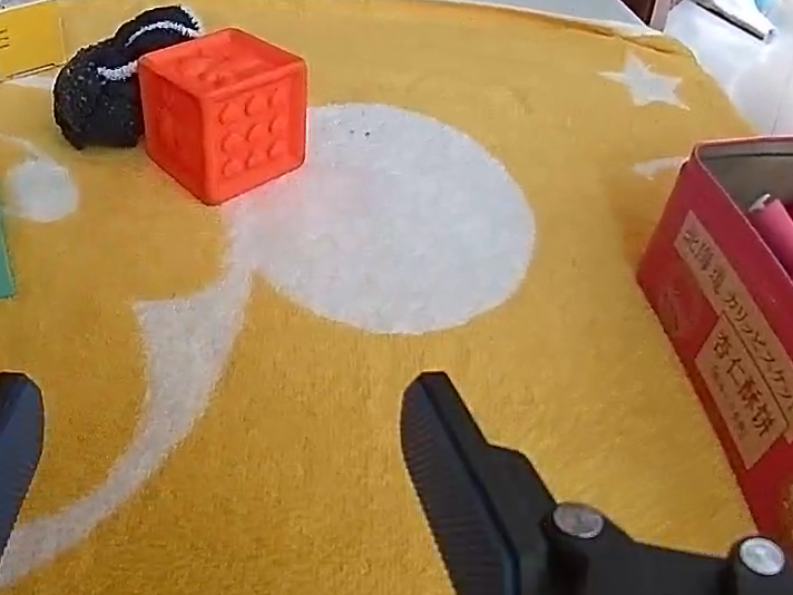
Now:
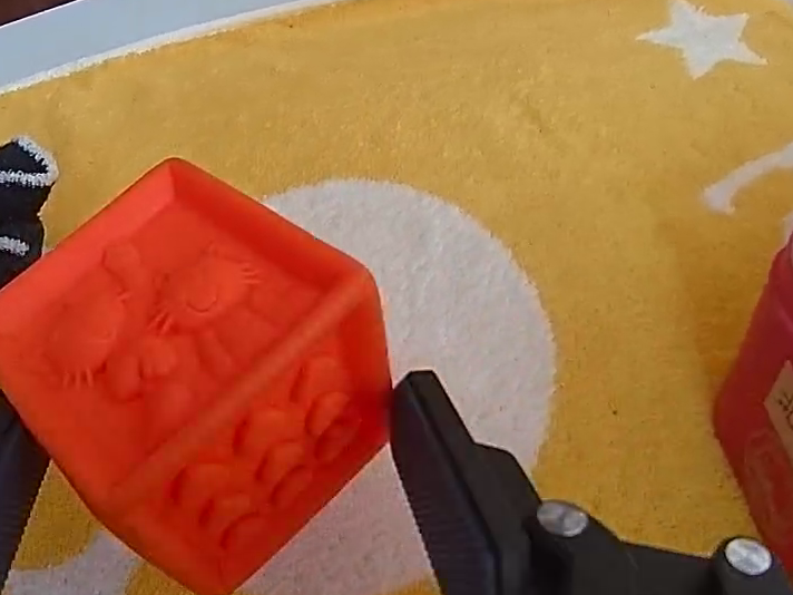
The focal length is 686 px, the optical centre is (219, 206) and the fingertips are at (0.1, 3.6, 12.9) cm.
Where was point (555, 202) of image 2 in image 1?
[534, 149]
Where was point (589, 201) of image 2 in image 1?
[557, 154]
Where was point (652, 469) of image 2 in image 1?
[598, 295]
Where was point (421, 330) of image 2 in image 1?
[440, 196]
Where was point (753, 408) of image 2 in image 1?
[665, 250]
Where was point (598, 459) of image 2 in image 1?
[563, 282]
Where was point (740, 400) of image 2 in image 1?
[657, 253]
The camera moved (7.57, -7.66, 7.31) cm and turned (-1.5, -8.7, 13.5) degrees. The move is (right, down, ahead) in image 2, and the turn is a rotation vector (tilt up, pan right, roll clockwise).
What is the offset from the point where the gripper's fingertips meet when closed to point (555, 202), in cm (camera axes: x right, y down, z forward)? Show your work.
In image 1: (534, 149)
Lens distortion: too large to triangulate
Depth ≈ 21.4 cm
Right of the camera ≈ 11.5 cm
Down from the camera ≈ -0.2 cm
Offset = (right, down, depth) − fingertips = (11.5, -0.2, 21.4) − (0.1, 3.6, 12.9) = (11.4, -3.8, 8.5) cm
Would the fingertips close on that exact spot? no
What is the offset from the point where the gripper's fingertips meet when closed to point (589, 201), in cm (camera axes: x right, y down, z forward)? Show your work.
In image 1: (557, 154)
Lens distortion: too large to triangulate
Depth ≈ 21.0 cm
Right of the camera ≈ 12.7 cm
Down from the camera ≈ -0.2 cm
Offset = (right, down, depth) − fingertips = (12.7, -0.2, 21.0) − (0.1, 3.6, 12.9) = (12.6, -3.8, 8.1) cm
Would the fingertips close on that exact spot? no
